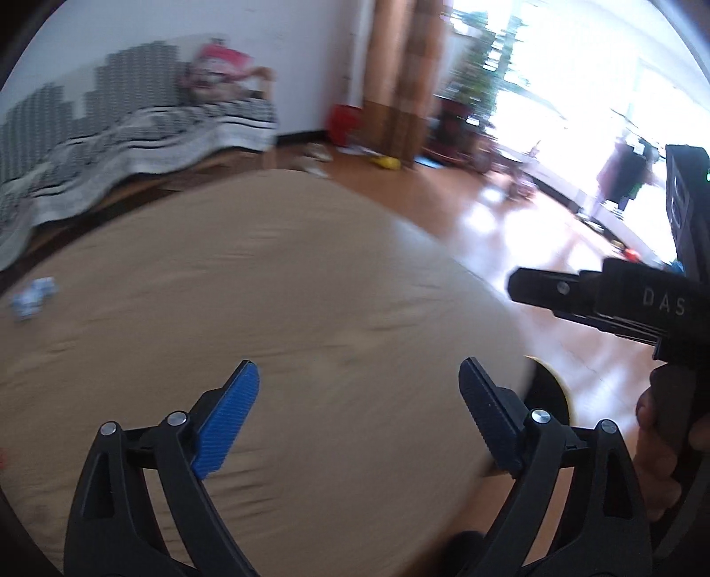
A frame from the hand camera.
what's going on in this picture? a gripper with two dark fingers is held over a big, mostly bare tan table, with a covered bench, curtains, plants and a bright window in the background.
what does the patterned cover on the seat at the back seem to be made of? it looks like woven or knitted fabric.
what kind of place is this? looks like a living room
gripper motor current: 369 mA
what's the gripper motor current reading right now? 369 mA
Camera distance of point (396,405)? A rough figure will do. roughly 19 cm
